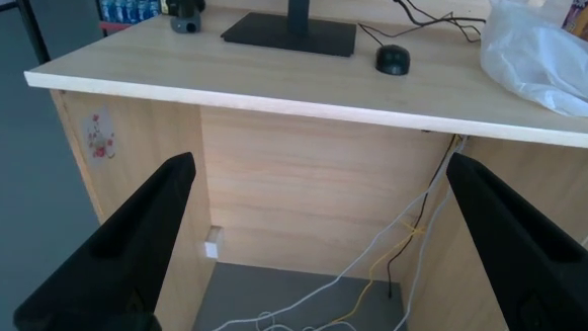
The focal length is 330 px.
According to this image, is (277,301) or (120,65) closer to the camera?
(120,65)

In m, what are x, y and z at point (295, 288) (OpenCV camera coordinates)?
(0.006, 0.456, 1.196)

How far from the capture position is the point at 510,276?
0.294ft

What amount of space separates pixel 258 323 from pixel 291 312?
0.395ft

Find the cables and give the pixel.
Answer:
[408, 243]

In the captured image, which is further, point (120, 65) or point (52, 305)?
point (120, 65)

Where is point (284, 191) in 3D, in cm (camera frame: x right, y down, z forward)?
(-2.7, 8.5, 105.2)

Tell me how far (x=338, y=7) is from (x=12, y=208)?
5.192 feet

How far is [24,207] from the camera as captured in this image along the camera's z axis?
1436 millimetres

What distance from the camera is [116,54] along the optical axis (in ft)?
1.54

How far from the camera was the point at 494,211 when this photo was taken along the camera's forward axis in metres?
0.10

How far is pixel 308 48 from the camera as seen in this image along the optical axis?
1.780 feet

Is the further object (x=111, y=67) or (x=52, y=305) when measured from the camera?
(x=111, y=67)

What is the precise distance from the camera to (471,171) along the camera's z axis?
0.380 feet

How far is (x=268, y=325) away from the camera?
1099mm

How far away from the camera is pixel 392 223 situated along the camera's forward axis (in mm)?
1065

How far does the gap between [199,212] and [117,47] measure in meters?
0.63

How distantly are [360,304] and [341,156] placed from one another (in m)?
0.57
